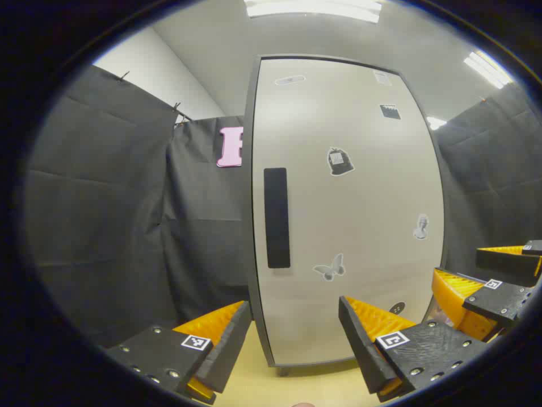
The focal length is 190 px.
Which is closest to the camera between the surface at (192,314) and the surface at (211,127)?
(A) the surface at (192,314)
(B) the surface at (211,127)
(A) the surface at (192,314)
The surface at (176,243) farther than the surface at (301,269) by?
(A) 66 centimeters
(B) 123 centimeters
(A) 66 centimeters
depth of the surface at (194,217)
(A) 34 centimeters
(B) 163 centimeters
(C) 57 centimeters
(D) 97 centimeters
(D) 97 centimeters
